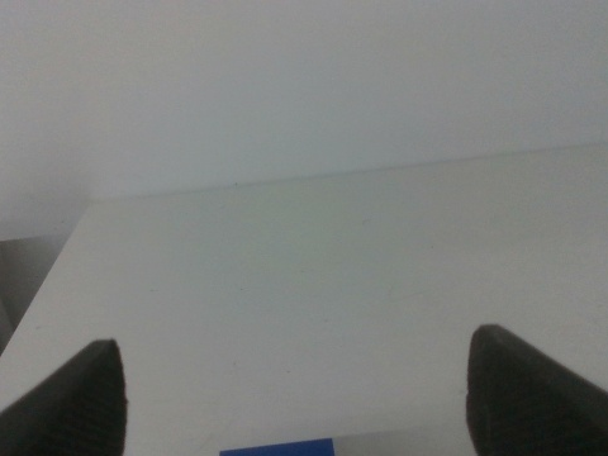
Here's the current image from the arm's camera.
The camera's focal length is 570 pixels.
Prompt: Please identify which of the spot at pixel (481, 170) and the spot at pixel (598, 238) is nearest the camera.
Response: spot at pixel (598, 238)

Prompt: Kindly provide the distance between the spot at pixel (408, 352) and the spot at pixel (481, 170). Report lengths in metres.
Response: 0.311

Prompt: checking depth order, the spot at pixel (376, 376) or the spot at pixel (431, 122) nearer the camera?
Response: spot at pixel (376, 376)

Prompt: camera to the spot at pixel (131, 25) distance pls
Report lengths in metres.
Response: 0.564

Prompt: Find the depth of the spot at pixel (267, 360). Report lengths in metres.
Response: 0.386

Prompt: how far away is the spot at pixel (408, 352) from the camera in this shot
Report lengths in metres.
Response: 0.378

